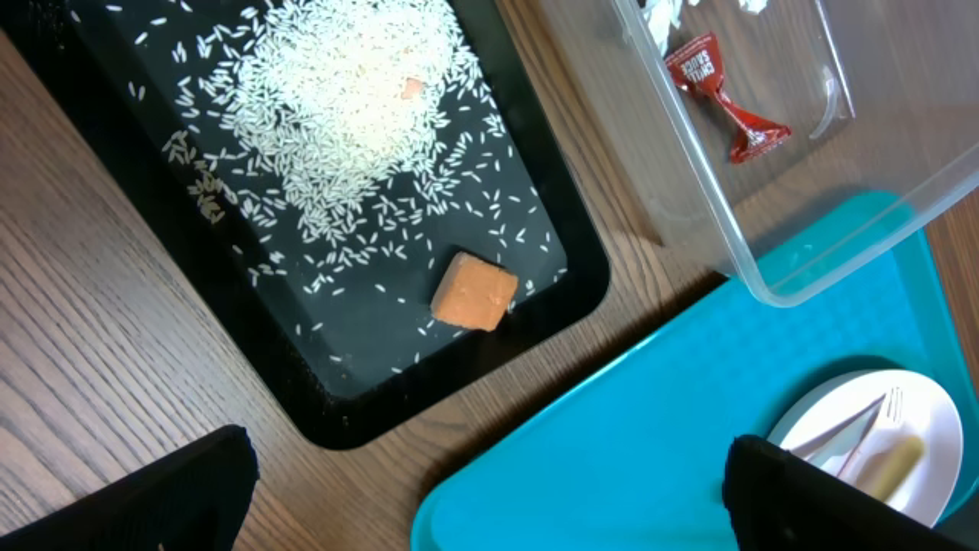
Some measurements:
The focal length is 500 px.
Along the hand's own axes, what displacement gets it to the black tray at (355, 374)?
left: 0.080 m; down: 0.108 m; forward: 0.167 m
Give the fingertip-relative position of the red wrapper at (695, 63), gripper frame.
right: 0.115 m; up: 0.058 m; forward: 0.232 m
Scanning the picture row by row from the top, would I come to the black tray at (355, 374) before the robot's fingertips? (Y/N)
Y
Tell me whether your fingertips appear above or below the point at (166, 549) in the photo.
above
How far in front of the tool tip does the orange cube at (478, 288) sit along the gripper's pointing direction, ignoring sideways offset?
approx. 0.172 m
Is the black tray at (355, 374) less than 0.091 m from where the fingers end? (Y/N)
N
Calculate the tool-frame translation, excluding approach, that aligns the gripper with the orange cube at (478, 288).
left: 0.007 m; down: 0.054 m
